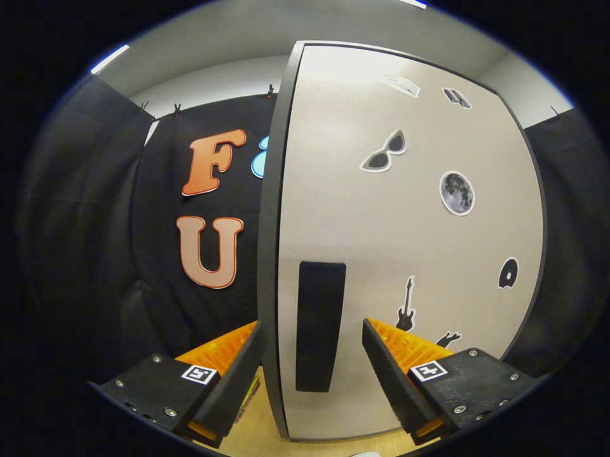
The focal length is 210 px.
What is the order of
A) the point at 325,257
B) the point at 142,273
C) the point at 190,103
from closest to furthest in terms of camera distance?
the point at 325,257, the point at 142,273, the point at 190,103

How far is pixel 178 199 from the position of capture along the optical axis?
74.5 centimetres

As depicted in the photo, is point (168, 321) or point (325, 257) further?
point (168, 321)

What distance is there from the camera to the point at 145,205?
2.417 ft

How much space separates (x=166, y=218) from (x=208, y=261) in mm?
293

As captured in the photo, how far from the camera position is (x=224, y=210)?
0.721 m

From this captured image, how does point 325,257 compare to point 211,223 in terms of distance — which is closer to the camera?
point 325,257

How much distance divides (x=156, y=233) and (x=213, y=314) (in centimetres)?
46.0

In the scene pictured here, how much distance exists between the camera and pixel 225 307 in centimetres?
69.6

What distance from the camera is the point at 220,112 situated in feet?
2.531

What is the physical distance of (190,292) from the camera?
0.713 meters

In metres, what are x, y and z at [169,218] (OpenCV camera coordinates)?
(-0.568, -0.056, 0.740)

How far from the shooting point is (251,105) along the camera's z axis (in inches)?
29.80

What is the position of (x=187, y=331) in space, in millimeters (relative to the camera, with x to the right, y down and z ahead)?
(-526, 509, 699)

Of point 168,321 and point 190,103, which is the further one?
point 190,103

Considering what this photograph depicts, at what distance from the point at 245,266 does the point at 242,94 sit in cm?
93.3

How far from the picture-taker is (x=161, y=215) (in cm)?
74.1

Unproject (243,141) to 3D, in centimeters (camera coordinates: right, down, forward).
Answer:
(-24.6, -40.0, 73.8)

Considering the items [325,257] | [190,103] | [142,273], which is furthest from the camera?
[190,103]

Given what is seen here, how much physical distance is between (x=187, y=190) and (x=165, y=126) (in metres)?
0.523

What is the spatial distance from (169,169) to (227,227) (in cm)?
44.8

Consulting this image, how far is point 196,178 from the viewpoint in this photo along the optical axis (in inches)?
29.39

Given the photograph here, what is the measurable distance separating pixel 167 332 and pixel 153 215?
23.91 inches
